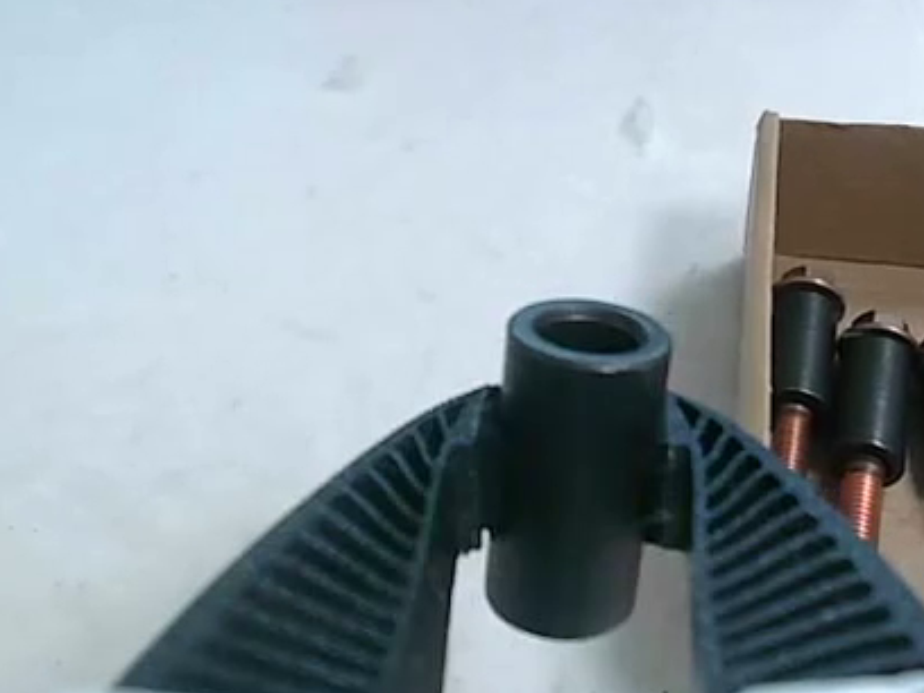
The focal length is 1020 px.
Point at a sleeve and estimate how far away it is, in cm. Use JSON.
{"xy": [585, 467], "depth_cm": 12.3}
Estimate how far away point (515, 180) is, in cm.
33.0
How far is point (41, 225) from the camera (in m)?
0.32
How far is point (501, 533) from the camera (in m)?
0.13
